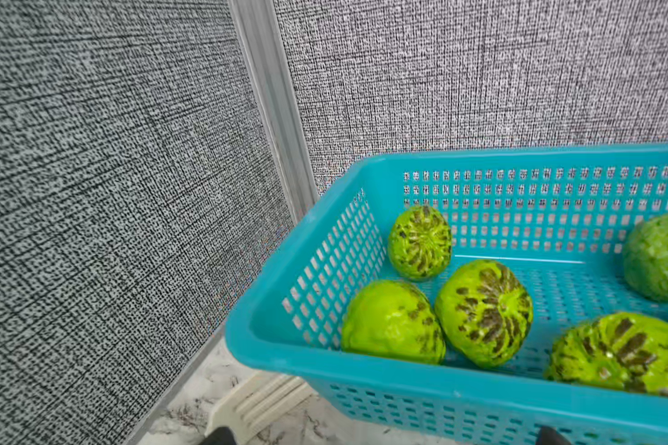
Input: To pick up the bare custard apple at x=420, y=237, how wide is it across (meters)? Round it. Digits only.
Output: 0.06
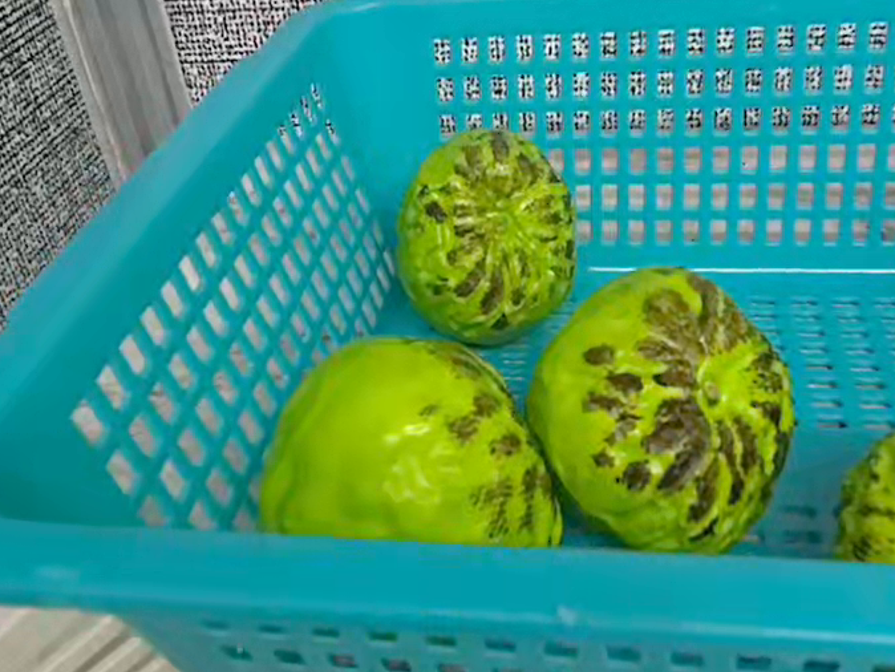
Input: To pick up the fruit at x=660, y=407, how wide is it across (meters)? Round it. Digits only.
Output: 0.06
